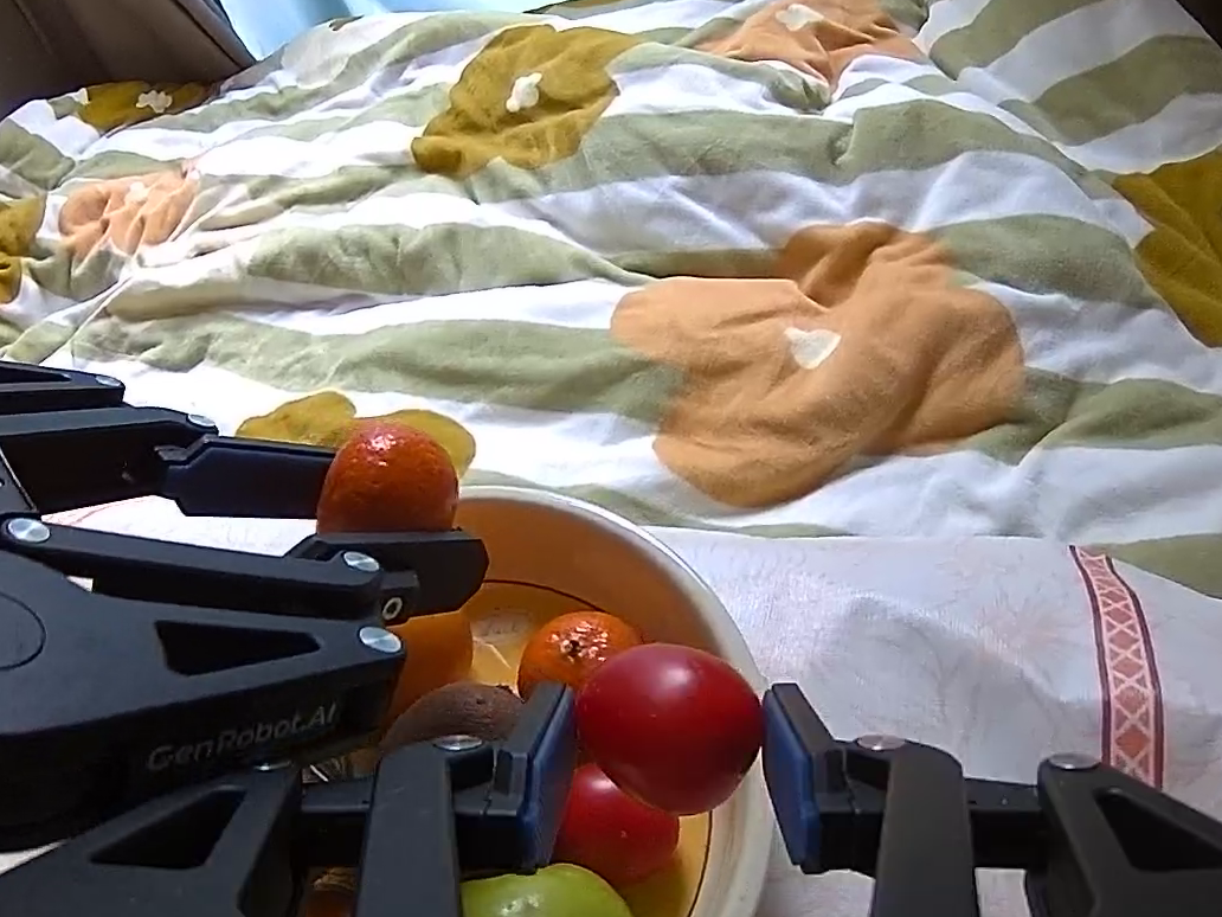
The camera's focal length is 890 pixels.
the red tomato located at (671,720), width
1.1 in, roughly.
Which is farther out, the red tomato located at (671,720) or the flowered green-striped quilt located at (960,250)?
It's the flowered green-striped quilt.
